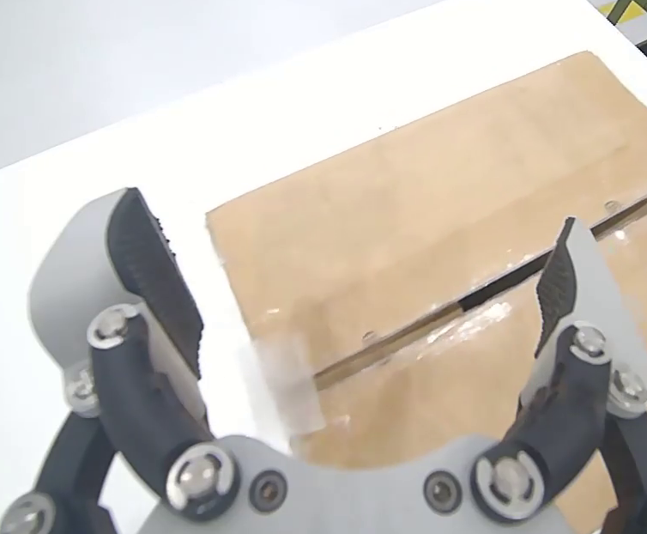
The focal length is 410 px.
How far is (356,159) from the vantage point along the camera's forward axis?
0.850 feet

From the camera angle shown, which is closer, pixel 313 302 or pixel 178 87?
pixel 313 302

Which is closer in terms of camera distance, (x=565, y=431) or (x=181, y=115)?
(x=565, y=431)

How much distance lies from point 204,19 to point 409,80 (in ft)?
4.015

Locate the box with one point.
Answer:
(444,192)

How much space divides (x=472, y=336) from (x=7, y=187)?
0.509m

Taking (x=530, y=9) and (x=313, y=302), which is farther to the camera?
(x=530, y=9)

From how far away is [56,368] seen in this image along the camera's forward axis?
0.403 m

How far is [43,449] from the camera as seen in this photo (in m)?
0.384

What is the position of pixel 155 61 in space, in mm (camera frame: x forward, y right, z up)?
(1320, -569, 685)

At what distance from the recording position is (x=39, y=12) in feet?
4.650

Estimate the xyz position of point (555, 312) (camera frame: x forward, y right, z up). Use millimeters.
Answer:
(100, 58, -12)

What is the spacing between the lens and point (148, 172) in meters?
0.459

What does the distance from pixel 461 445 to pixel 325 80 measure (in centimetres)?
49.3

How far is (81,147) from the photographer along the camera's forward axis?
47.1 centimetres

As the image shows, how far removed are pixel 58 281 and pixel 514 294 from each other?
223 mm

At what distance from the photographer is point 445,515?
0.062m

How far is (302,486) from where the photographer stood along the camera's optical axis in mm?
67
